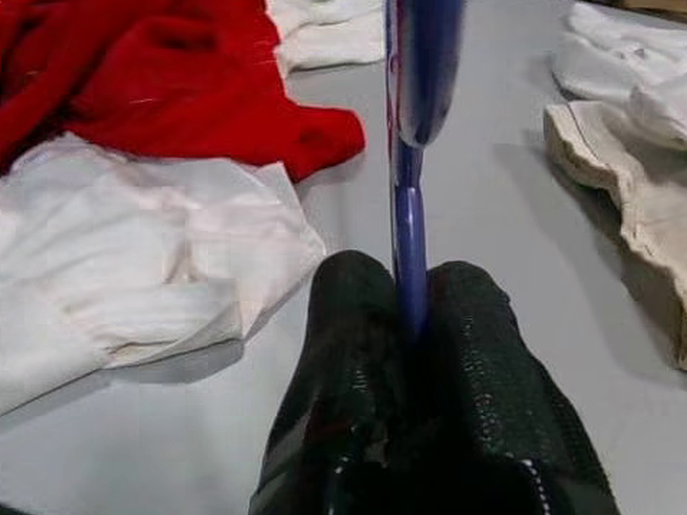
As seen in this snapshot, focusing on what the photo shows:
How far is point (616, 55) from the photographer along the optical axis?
1.533 ft

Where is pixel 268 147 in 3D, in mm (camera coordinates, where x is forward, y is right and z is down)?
(315, -40, -59)

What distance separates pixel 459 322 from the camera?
0.074 meters

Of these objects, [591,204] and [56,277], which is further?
[591,204]

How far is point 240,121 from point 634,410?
0.778 feet

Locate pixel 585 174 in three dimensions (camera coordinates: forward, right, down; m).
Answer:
(0.346, 0.147, -0.050)

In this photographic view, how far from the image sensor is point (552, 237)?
1.047ft

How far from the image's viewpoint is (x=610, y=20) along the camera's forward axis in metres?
0.553

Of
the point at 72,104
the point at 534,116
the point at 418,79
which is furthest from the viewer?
the point at 534,116

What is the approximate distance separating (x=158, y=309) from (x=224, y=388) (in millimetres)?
42

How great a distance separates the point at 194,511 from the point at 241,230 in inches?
5.05

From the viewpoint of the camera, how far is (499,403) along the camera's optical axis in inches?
2.40

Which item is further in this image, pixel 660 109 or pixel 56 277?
pixel 660 109

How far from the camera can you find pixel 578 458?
59 mm

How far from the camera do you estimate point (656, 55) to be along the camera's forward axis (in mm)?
476

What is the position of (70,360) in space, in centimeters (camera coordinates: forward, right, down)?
(21.9, -10.0, 3.8)

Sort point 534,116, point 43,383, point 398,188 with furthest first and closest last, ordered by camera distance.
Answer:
point 534,116 > point 43,383 > point 398,188

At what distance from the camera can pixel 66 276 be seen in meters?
0.241

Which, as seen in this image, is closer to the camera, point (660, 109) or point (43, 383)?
point (43, 383)

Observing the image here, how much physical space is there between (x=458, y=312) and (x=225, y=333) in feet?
0.577

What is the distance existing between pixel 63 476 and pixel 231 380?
6.5 centimetres

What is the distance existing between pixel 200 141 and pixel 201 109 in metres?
0.017

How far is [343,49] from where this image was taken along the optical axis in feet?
1.498
